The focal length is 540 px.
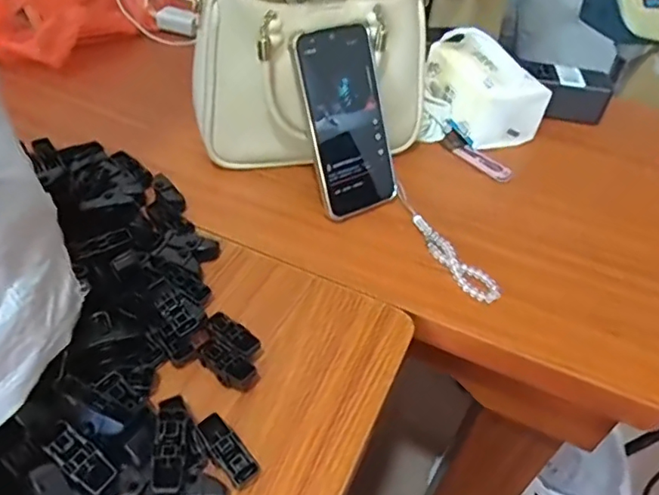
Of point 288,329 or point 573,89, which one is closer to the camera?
point 288,329

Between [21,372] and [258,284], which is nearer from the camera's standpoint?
[21,372]

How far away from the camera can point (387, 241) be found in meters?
0.505

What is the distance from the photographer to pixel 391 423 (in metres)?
0.947

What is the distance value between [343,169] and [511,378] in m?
0.233

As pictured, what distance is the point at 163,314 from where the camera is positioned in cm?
38.3

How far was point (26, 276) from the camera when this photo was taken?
290 mm

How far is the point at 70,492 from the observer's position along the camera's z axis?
0.303 m

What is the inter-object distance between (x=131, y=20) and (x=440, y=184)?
1.597 ft

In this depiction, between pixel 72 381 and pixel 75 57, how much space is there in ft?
1.616

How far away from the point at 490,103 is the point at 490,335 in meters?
0.287

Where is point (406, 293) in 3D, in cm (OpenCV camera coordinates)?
(6.5, 3.9, 46.0)

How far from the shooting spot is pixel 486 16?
1415 mm

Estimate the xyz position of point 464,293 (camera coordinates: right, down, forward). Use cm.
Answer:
(11.5, 3.9, 46.3)

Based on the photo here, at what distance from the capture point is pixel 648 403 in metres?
0.399

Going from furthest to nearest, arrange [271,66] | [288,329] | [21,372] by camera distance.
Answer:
1. [271,66]
2. [288,329]
3. [21,372]

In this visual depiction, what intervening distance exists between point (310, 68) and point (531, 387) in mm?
327

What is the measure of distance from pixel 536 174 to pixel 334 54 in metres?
0.263

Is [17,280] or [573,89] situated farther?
[573,89]

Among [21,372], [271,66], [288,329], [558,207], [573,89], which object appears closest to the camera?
[21,372]

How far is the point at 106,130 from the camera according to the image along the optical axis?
1.940 ft

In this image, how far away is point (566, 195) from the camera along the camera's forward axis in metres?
0.567

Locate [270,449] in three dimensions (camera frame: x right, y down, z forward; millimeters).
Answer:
(-39, 132, 354)
